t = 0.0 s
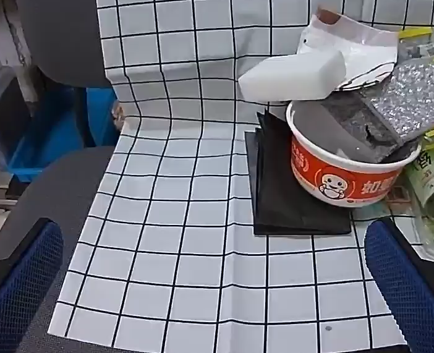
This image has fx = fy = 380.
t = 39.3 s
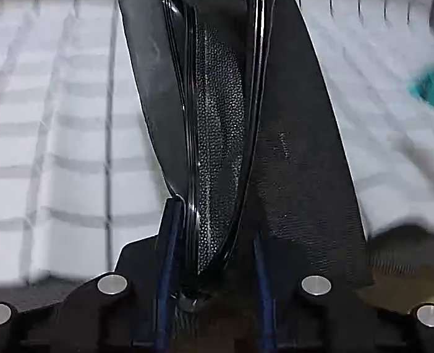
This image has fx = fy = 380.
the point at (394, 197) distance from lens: 8.4 inches.
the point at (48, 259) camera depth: 6.7 inches.
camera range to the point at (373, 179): 8.9 inches.
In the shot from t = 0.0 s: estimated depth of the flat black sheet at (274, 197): 14.7 inches.
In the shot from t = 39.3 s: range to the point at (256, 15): 4.6 inches.
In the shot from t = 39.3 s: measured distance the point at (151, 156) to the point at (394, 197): 5.9 inches.
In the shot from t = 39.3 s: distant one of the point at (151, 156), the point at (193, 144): The point at (151, 156).
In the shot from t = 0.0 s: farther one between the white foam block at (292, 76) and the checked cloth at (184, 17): The checked cloth.
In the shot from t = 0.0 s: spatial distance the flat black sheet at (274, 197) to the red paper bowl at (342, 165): 3.1 inches.
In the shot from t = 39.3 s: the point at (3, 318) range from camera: 2.6 inches.
